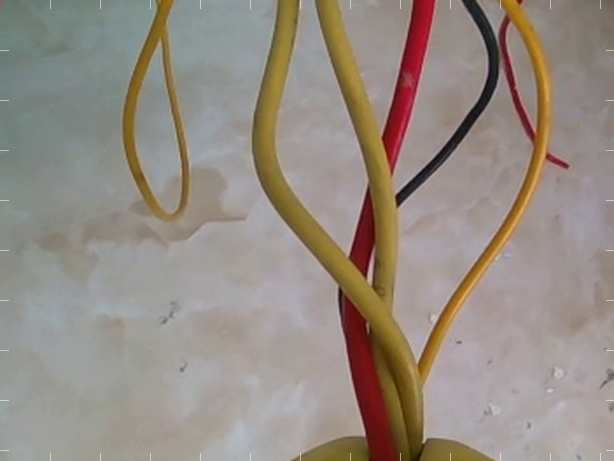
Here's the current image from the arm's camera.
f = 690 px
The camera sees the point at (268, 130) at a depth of 90 millimeters.
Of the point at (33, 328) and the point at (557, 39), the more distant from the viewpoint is the point at (557, 39).
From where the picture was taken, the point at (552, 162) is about 379 millimeters away.
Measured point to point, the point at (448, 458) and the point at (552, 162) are 327 millimeters apart.
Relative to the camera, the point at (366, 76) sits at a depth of 336 millimeters.
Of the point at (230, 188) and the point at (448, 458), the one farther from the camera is the point at (230, 188).
